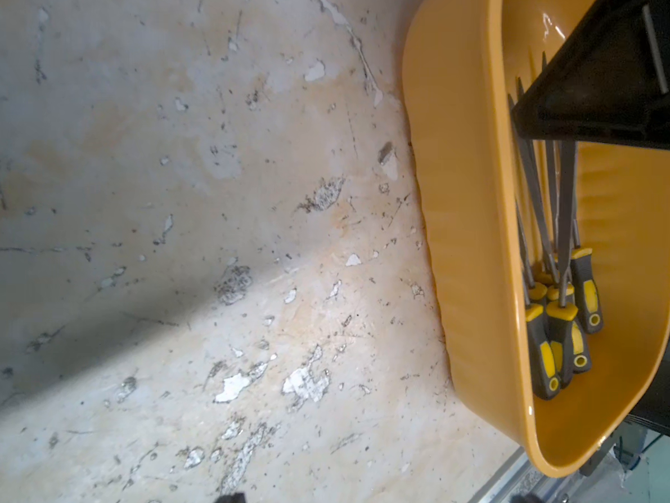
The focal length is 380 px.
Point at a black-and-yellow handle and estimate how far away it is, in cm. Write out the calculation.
Position in the image: (543, 361)
Edge pixels: (534, 303), (549, 399)
Apparent span = √((549 − 534)² + (399 − 303)²) = 97 px
Physical span ≈ 6.1 cm
Distance = focal length × physical span ÷ apparent span = 380 × 6.1 ÷ 97 = 23.9 cm
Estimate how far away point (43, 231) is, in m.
0.118
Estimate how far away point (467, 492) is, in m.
0.267
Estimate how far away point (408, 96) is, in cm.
17.6
